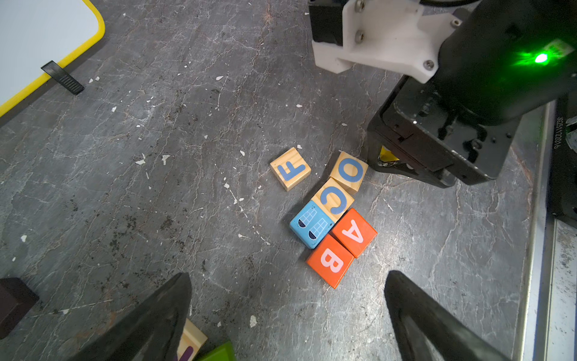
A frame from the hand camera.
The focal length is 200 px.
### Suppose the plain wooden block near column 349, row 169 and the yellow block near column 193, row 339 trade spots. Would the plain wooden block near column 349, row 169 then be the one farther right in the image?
no

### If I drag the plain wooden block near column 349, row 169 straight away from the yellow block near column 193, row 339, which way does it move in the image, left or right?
right

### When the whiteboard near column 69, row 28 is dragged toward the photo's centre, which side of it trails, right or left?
left

